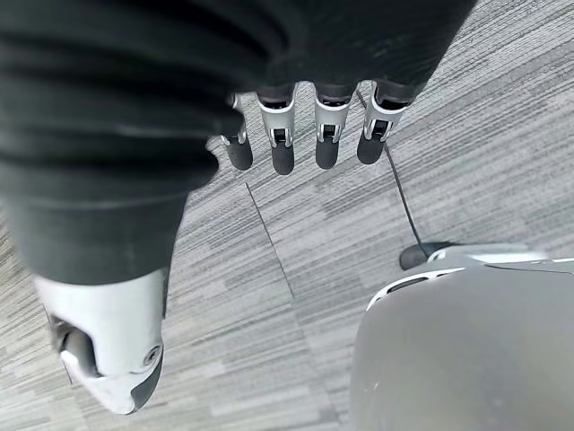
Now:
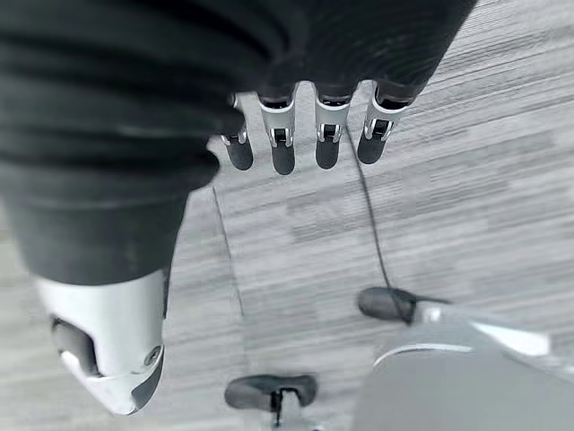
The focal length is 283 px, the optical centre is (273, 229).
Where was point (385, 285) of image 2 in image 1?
[423, 240]
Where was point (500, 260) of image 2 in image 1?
[551, 192]
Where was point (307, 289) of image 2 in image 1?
[347, 259]
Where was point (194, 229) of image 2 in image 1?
[236, 223]
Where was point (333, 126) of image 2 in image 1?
on the gripper
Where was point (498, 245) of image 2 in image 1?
[546, 176]
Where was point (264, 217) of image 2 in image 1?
[294, 200]
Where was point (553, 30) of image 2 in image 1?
out of view
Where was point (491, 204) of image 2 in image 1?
[528, 134]
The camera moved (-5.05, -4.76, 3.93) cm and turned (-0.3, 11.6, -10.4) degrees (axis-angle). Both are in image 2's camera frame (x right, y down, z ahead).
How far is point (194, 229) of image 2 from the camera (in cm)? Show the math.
In image 1: (236, 223)
Lens distortion: small
Without the rotation = (236, 223) rotated by (0.3, -11.6, 10.4) degrees = (178, 209)
Disparity in y = 209 - 229 = -20 px
Pixels from centre = 209 - 229 = -20 px
Depth = (focal length * move down - pixels from centre * move ahead) / disparity = (283 * (-4.76) - (-20) * 3.93) / (-20) = (-1347.08 - (-78.6)) / (-20) = -1268.48 / (-20) = 63.4 cm
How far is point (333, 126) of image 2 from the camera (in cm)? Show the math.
In image 1: it moves with the camera, so can't triangulate
Depth by eye ~ 15.5 cm
